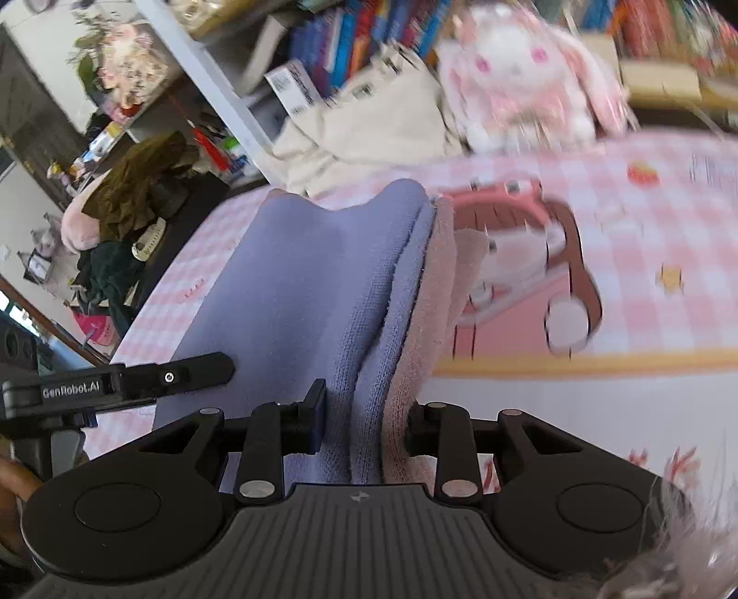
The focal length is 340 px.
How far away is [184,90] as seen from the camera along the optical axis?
30.71 inches

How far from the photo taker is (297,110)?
1.574ft

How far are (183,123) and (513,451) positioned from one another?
1054mm

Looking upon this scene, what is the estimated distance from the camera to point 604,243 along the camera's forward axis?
0.723ft

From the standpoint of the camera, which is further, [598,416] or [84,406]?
[598,416]

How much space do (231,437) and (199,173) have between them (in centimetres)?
81.0

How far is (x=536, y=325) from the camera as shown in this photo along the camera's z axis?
0.699ft

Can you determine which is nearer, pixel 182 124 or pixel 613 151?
pixel 613 151

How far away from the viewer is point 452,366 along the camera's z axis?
0.225 m

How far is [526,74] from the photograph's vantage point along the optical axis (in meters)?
0.254

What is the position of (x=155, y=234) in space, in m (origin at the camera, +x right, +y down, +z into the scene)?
(-0.421, -0.152, 0.625)

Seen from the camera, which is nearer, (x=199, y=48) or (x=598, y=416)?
(x=598, y=416)

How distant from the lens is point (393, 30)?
0.379 metres

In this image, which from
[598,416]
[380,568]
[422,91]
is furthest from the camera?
[422,91]

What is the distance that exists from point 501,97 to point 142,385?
0.396m

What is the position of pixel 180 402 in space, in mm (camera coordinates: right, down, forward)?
(-89, 48, 154)

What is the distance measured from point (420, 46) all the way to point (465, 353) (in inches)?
17.06

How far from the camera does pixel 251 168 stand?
67.5cm

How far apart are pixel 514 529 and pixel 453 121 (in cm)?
42.1

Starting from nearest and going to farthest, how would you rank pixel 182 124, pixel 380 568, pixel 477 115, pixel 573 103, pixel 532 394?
1. pixel 380 568
2. pixel 532 394
3. pixel 573 103
4. pixel 477 115
5. pixel 182 124

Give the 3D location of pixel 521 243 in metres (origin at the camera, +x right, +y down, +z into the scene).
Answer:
(0.138, -0.053, 0.261)

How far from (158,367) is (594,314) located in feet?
0.873

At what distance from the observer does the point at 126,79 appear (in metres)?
0.448
